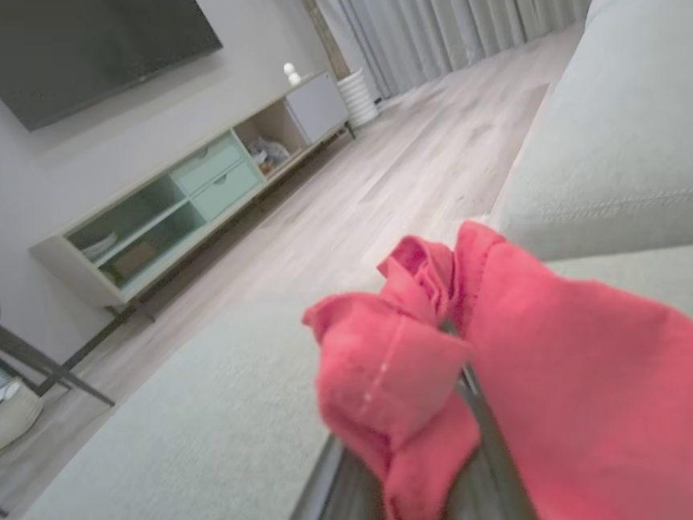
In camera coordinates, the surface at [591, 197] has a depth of 0.39 m.
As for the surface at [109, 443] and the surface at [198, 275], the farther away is the surface at [198, 275].
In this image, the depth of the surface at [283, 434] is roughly 0.27 m.
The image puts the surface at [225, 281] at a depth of 1.87 m.
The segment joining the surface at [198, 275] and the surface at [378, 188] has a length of 1.03 m.
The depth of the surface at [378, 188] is 1.87 m.
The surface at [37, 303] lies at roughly 1.87 m from the camera.
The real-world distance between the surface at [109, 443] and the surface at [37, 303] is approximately 1.81 m.
